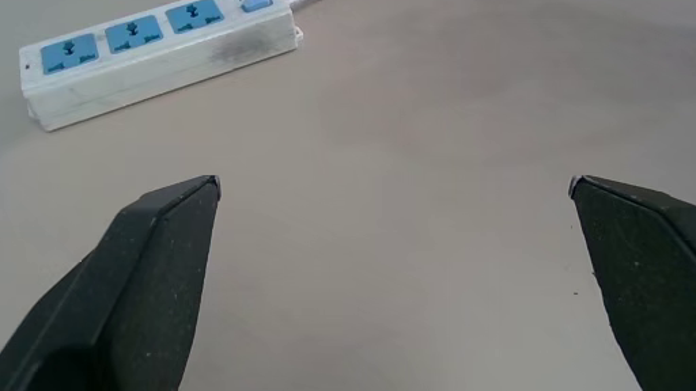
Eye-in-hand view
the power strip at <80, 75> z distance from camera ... 0.331m
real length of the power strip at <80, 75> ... 0.173m
